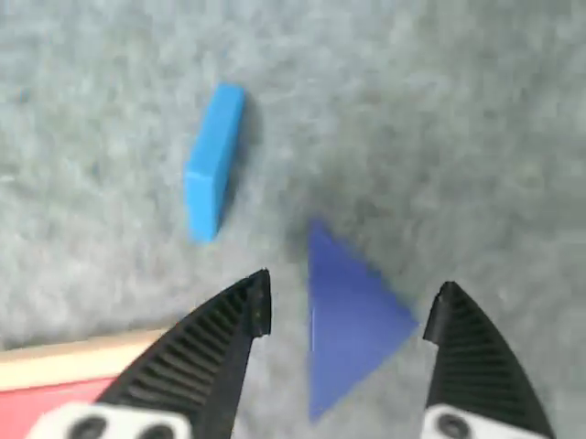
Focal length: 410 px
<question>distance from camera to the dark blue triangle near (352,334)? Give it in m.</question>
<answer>0.134 meters</answer>
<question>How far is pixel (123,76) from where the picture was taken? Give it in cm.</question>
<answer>12.4 centimeters</answer>
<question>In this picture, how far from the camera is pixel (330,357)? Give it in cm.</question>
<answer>13.6 centimeters</answer>
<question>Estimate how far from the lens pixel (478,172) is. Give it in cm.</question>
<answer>12.8 centimeters</answer>
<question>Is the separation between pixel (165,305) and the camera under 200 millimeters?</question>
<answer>yep</answer>
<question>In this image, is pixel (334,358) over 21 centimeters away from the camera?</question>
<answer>nope</answer>
